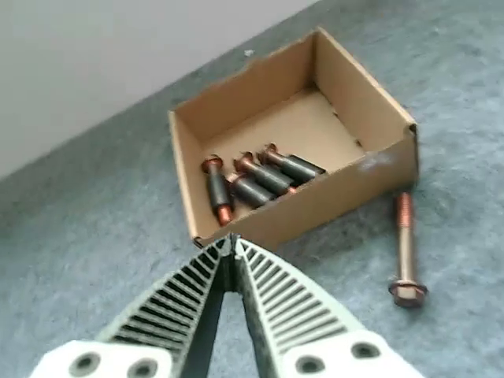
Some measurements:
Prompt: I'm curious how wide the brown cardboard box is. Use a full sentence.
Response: The physical width of the brown cardboard box comes out to 152 millimetres.

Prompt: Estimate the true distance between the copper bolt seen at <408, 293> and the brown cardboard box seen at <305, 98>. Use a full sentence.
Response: distance from the copper bolt seen at <408, 293> to the brown cardboard box seen at <305, 98> is roughly 204 millimetres

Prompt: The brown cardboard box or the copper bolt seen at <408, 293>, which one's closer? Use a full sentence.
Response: Checking the copper bolt seen at <408, 293> against the brown cardboard box, the one with less depth is the copper bolt.

